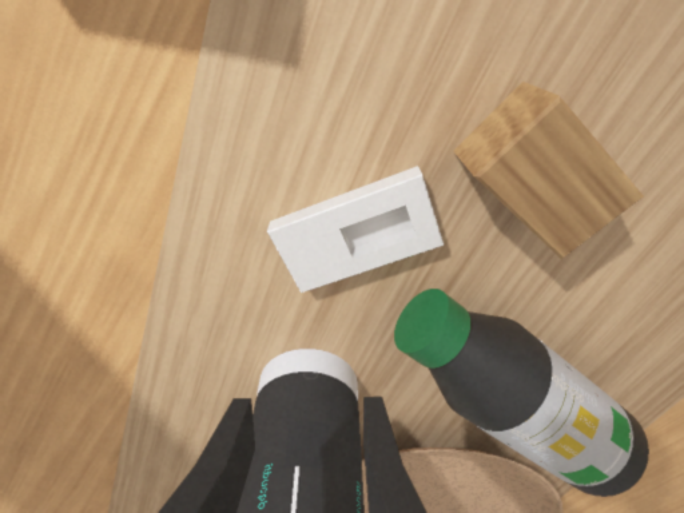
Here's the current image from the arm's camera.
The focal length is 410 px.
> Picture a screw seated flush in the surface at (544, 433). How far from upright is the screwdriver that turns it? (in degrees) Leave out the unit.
5
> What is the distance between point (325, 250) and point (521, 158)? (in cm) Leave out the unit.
7.9
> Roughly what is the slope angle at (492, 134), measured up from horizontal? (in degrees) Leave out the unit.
90
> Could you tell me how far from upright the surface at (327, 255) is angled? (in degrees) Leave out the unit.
90
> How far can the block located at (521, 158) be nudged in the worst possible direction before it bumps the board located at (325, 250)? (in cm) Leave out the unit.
1.4
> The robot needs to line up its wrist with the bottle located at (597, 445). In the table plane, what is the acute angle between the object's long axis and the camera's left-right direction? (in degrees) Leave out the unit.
40
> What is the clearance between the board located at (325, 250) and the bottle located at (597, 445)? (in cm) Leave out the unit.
1.6
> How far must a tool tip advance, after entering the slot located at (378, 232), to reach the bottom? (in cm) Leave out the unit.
0.8
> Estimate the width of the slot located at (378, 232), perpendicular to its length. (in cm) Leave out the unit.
1.5
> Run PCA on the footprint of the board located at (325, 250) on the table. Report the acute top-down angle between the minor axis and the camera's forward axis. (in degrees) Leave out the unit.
22
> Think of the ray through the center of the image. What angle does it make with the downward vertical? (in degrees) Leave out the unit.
31
